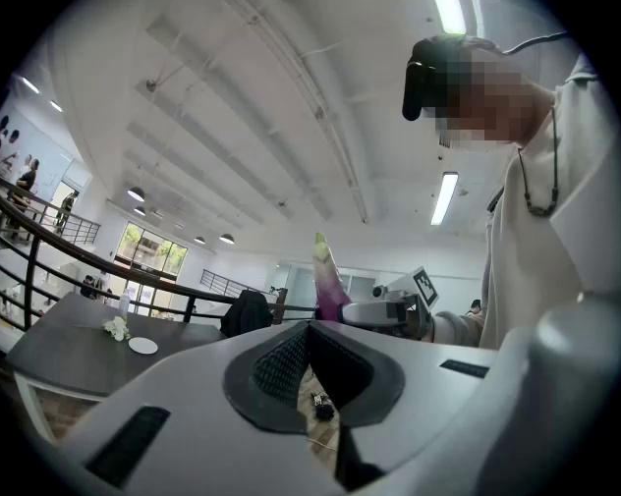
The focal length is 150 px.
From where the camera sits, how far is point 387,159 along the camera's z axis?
2.03 m

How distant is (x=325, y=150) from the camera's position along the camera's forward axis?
232.5cm

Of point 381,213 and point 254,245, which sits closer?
point 381,213

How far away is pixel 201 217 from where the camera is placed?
553.6 cm

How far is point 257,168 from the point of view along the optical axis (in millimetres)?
3169

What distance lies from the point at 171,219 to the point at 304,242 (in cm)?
570.1

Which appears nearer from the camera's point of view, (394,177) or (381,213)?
(394,177)

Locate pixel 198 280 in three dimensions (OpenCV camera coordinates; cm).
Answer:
(-546.5, 159.8, 622.3)

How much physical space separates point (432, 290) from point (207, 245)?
8183mm

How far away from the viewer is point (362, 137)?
1.82 metres

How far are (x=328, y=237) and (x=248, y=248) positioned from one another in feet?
11.78

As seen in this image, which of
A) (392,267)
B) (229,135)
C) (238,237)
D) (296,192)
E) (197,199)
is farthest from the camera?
(238,237)

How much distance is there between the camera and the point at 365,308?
13.8 centimetres

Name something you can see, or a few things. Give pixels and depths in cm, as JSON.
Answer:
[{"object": "eggplant", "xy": [330, 281], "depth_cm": 17.2}]

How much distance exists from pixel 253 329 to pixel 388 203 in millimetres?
3292

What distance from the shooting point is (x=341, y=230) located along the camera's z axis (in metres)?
4.10

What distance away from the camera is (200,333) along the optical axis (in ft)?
2.90

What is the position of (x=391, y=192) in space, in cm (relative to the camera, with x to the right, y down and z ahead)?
(158.9, -110.0, 261.4)
